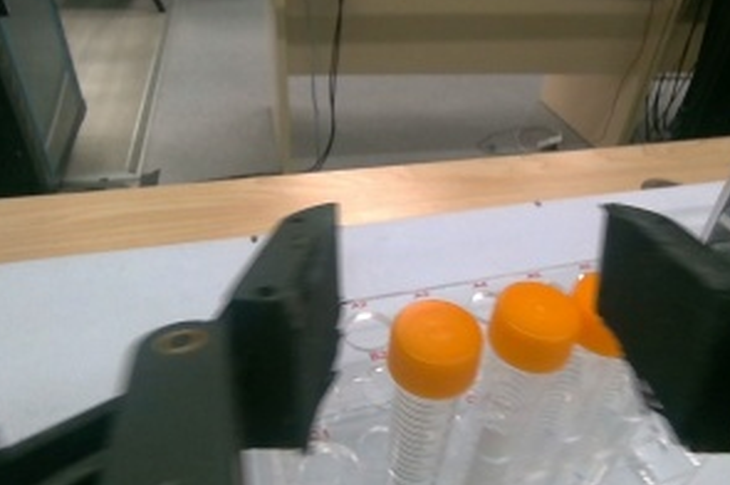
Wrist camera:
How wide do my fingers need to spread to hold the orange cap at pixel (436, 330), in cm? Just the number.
2.0
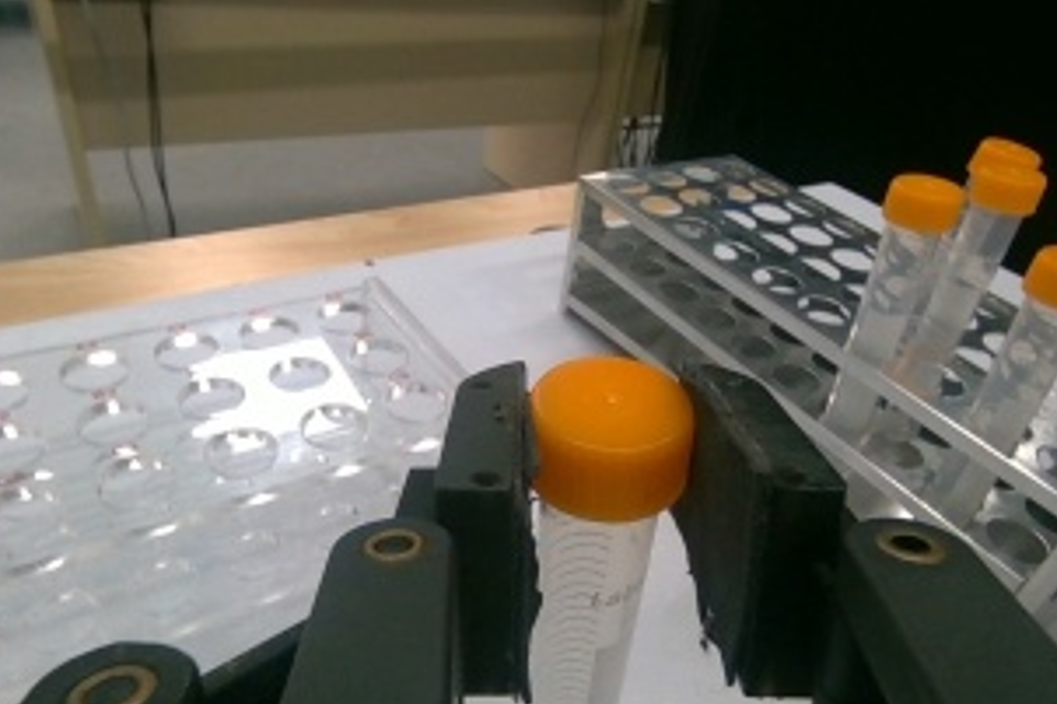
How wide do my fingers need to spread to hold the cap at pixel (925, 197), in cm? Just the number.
2.1
